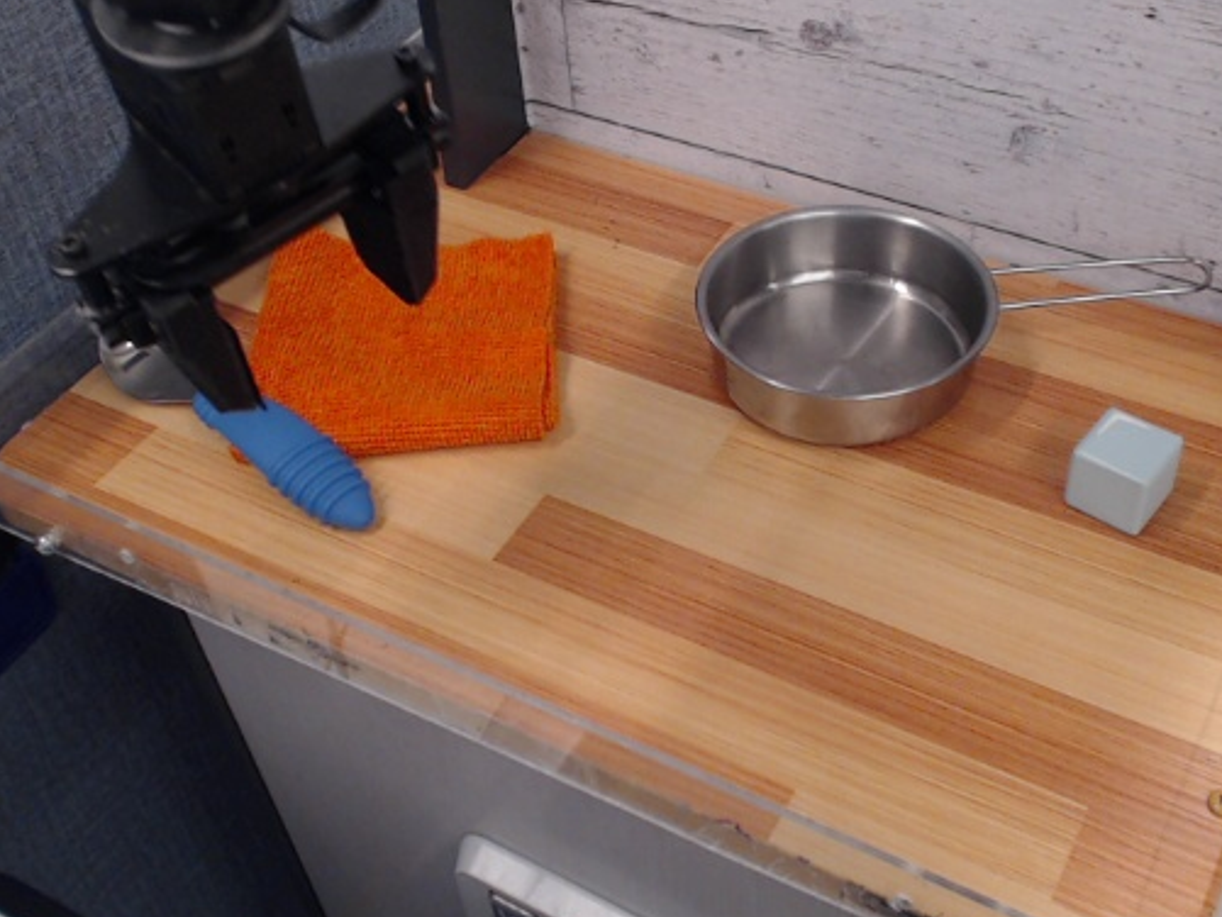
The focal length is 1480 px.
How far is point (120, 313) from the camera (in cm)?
34.4
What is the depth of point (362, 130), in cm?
37.2
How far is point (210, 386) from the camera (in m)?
0.37
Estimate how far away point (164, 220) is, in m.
0.34
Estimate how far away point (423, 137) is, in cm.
37.2
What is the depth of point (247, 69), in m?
0.32
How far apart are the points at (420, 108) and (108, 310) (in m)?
0.09
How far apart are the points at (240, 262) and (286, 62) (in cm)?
5.7
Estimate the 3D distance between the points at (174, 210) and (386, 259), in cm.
7.5
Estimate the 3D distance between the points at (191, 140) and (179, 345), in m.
0.05
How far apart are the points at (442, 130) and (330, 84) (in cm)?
3.3
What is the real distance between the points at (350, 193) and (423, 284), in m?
0.04
